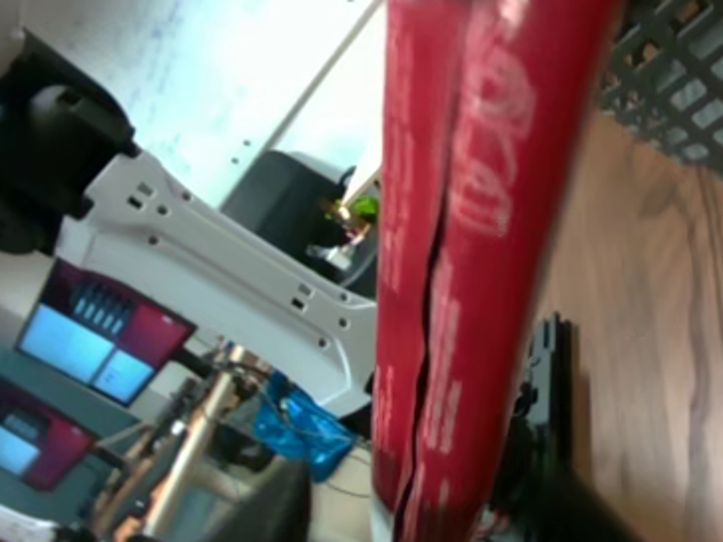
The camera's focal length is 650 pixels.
### Taking depth into account, what's the distance between the spot at (488, 539) and the spot at (419, 391) (feet)? Format: JSON
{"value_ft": 1.3}

### Please give distance of the spot at (190, 86) from the spot at (160, 363). Measure in feet. Format: JSON
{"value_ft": 4.6}

### Camera-to-spot at (210, 22) range (feet)? Format: JSON
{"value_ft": 8.2}

### What's the camera's distance to the spot at (488, 539) (feet)? Format: JSON
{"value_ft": 1.4}

### Distance of the spot at (210, 22) relative to the spot at (188, 128) (feet)? Format: JSON
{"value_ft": 1.8}

### What's the camera's distance to the spot at (190, 86) (feet)? Format: JSON
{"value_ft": 9.0}

### I'm trying to figure out if the spot at (22, 174) or the spot at (419, 391) is closer to the camera. Which? Format: JSON
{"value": "spot at (419, 391)"}

